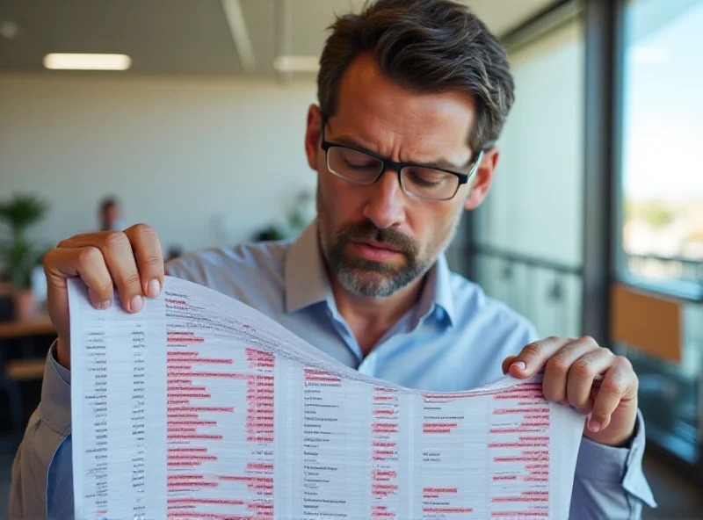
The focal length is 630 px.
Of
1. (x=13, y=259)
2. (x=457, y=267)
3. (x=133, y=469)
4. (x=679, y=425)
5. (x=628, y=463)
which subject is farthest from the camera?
(x=457, y=267)

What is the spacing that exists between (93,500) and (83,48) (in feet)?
24.4

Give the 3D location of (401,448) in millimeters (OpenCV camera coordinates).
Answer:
(69, 262, 880)

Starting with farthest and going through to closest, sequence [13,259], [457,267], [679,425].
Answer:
[457,267], [13,259], [679,425]

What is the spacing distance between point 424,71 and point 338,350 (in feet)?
1.81

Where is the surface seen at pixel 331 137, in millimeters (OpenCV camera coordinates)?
(-37, -227, 1170)

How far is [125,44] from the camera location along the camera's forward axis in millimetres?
6961

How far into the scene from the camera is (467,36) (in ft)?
3.73

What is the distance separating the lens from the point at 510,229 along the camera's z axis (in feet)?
22.8

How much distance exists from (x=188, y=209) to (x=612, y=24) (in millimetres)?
6569

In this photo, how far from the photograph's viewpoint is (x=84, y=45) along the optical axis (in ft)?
22.9

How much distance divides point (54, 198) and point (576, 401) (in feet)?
31.4

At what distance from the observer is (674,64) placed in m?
3.92

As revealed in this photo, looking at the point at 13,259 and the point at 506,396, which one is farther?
the point at 13,259

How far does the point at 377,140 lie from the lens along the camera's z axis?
109 cm

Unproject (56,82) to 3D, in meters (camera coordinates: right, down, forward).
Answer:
(-4.23, -2.55, 9.08)

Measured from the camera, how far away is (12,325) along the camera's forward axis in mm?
4316

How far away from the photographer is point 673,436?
160 inches

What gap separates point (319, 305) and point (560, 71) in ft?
16.4

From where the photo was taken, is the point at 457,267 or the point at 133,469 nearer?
the point at 133,469

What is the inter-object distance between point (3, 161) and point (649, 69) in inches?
337

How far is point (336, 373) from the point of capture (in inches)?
34.1
